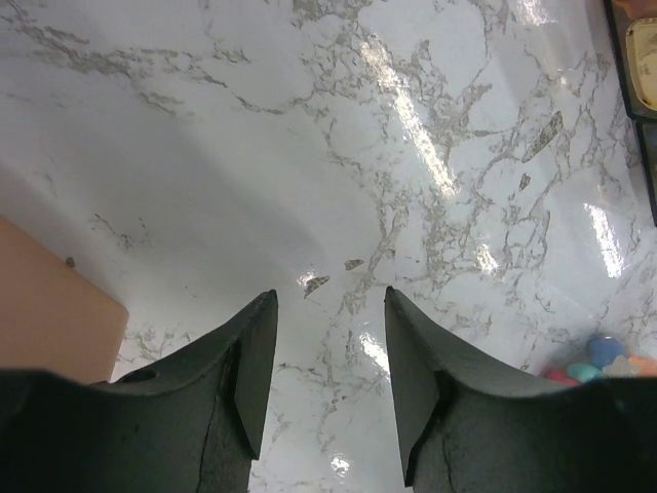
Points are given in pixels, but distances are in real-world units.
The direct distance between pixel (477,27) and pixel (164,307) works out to 0.173 metres.
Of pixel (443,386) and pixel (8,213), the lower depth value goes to pixel (443,386).
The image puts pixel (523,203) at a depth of 0.200 metres.
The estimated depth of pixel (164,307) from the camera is 0.173 metres.
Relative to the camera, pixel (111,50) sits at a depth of 0.130 metres.
